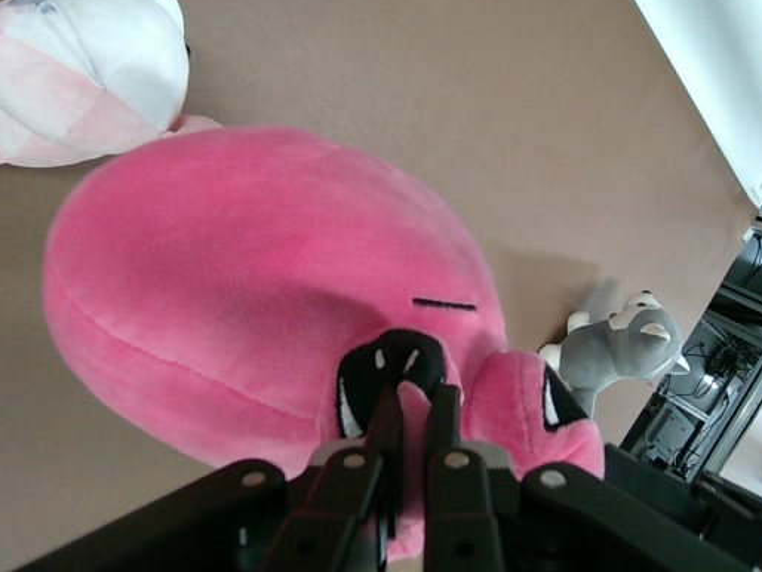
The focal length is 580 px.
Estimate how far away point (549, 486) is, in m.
0.108
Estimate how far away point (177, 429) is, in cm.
17.6
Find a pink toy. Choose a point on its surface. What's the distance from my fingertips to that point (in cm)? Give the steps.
Where the fingertips would meet: at (419, 439), depth ≈ 16.4 cm
Pink toy: at (248, 279), depth ≈ 19.0 cm
Forward = object depth − fingertip depth = 19.0 − 16.4 = 2.6 cm
Right of the fingertips ≈ -5.8 cm
Down from the fingertips ≈ -4.4 cm
Straight-line distance = √(forward² + right² + down²) = √(2.6² + (-5.8)² + (-4.4)²) = 7.7 cm
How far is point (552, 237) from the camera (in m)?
0.814
